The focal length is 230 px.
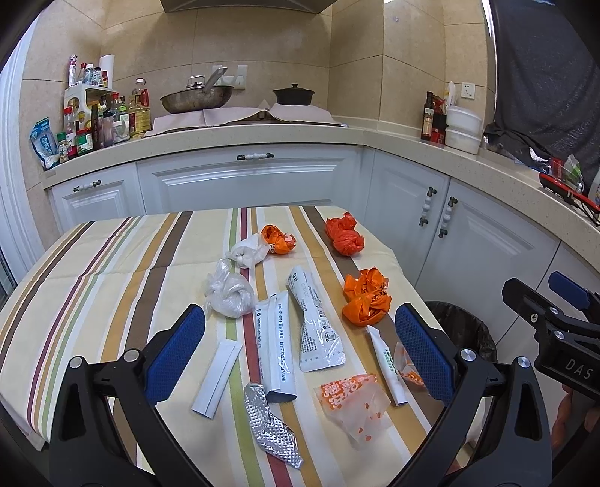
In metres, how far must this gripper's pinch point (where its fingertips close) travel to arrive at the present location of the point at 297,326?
0.124

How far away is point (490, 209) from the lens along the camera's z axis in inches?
15.76

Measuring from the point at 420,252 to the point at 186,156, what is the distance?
0.777m

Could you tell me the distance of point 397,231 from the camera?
73.5 cm

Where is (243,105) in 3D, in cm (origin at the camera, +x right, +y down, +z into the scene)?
(-30.7, -72.7, 105.0)

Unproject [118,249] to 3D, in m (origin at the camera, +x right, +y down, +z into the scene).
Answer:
(-0.350, 0.013, 0.344)

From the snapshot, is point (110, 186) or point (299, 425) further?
point (110, 186)

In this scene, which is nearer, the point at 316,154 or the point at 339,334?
the point at 339,334

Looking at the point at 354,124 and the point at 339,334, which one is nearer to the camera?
the point at 339,334

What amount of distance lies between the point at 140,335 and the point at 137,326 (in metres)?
0.016

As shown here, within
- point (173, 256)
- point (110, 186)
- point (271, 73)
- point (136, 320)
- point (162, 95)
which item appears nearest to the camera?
point (136, 320)

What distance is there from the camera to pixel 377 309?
0.240m

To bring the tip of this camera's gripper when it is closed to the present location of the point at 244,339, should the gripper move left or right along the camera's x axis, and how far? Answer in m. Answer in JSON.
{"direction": "left", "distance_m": 0.059}

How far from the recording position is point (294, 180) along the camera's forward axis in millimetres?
787

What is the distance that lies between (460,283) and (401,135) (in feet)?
2.330

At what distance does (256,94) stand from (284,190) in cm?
68.7

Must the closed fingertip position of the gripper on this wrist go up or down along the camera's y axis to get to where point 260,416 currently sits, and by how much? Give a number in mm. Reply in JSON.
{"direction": "down", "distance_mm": 101}

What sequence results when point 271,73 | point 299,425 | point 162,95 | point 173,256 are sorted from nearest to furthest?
point 299,425
point 173,256
point 162,95
point 271,73

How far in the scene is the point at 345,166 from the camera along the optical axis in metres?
0.831

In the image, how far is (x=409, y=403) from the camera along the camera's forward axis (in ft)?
0.517

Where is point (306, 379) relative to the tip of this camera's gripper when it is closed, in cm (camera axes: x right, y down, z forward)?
(0.6, 9.2, 5.6)

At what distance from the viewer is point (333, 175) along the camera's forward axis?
832 mm

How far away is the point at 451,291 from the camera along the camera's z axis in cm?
54.1

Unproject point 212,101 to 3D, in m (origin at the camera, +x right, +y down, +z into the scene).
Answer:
(-0.335, -0.533, 0.712)

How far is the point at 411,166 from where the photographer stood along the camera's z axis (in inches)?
24.30

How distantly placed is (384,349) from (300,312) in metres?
0.104

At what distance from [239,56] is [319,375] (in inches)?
53.04
